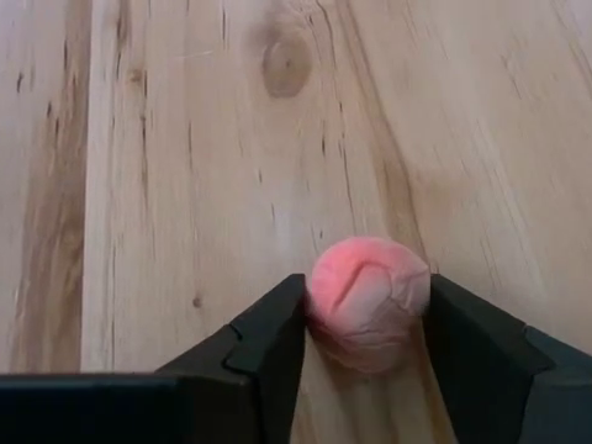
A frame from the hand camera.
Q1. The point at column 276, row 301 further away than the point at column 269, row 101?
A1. No

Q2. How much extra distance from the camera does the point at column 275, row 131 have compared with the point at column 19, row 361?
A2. 0.024 meters

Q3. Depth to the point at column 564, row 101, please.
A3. 0.136 meters

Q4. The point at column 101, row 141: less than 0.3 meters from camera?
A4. Yes

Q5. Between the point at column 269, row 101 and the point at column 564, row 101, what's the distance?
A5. 0.106 meters

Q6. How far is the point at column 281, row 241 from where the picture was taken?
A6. 0.118 meters

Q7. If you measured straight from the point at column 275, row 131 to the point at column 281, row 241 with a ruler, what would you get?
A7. 0.038 meters

